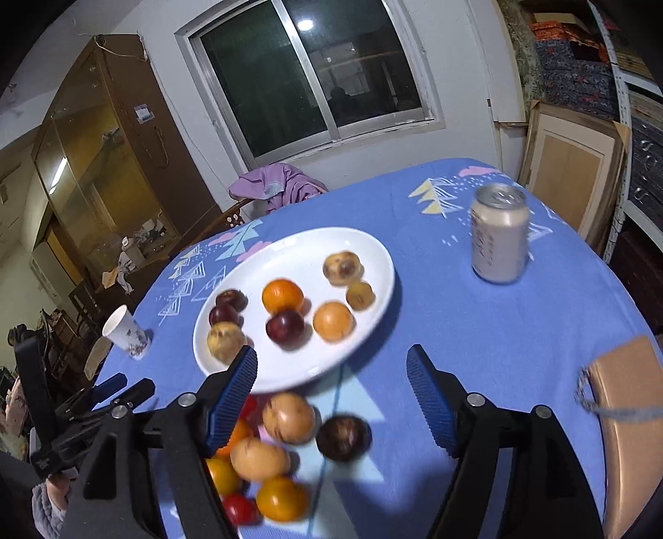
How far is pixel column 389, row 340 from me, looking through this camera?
24cm
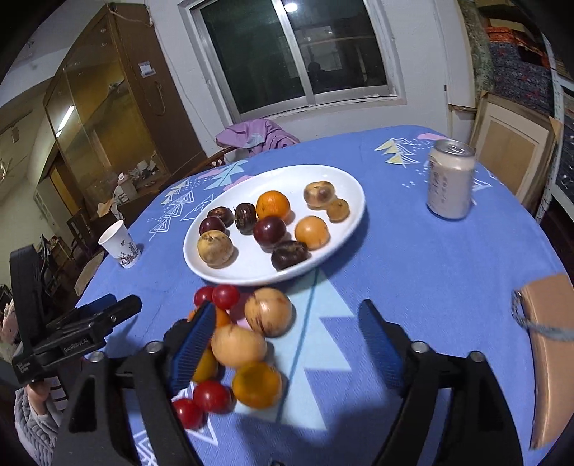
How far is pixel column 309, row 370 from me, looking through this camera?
16cm
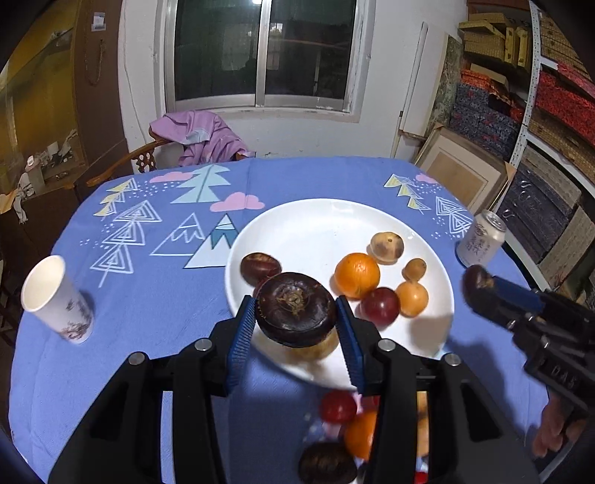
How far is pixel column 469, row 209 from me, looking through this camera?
93cm
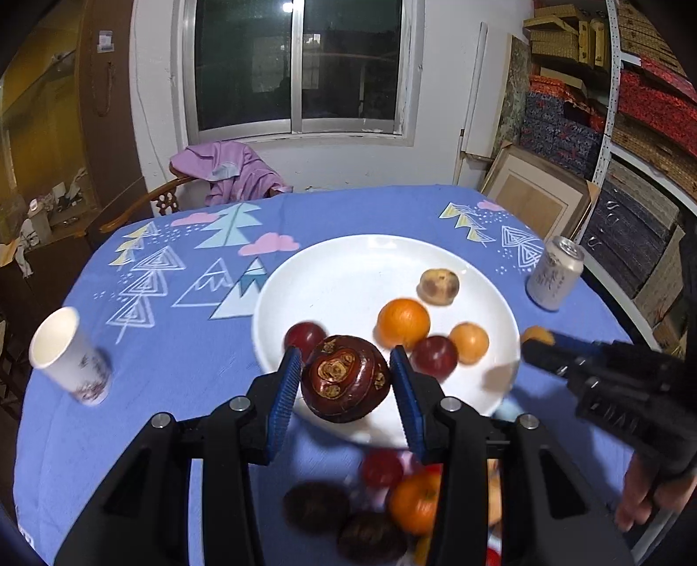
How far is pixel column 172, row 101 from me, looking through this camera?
82cm
